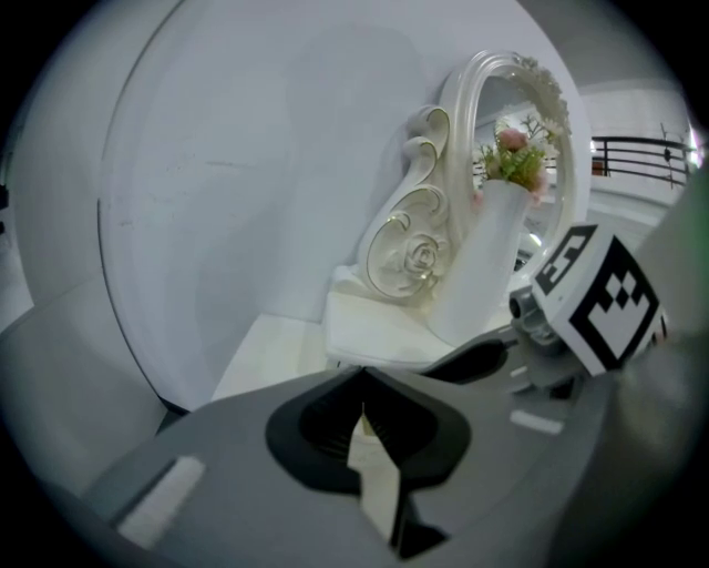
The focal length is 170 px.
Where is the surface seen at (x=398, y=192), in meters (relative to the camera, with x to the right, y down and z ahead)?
(0.060, -0.139, 0.232)

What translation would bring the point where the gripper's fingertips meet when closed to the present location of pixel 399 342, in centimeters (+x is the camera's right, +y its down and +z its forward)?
(4.2, 1.9, 8.7)

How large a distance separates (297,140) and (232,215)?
6.37 inches

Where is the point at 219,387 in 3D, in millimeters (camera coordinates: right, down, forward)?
(-171, 128, 151)

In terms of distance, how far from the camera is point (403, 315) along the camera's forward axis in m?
0.264

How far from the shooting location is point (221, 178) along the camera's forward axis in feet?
0.665

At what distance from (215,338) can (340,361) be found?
338mm

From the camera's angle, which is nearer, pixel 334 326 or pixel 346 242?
pixel 334 326

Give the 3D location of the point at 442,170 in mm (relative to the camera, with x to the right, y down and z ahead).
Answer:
(127, -173, 210)

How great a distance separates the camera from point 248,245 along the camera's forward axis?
0.251 m

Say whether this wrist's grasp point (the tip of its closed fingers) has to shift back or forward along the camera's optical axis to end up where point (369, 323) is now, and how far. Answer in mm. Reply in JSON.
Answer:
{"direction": "forward", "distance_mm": 107}

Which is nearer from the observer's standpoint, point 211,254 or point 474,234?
point 474,234

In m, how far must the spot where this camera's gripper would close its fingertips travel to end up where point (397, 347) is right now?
0.088

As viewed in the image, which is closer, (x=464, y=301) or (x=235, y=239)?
(x=464, y=301)

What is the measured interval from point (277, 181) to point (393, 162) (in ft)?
0.620

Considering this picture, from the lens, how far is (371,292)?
0.893ft

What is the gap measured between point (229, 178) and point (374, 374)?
33.7cm

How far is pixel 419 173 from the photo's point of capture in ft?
0.705

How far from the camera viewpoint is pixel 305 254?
0.271m

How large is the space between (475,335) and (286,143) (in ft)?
1.337

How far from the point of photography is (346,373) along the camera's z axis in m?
0.096

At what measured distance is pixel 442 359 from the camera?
0.501 ft

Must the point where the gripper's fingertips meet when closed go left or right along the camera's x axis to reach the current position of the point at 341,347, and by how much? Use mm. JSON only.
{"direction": "left", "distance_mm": 25}

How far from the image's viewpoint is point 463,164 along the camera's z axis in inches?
7.77

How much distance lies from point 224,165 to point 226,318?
28.6cm
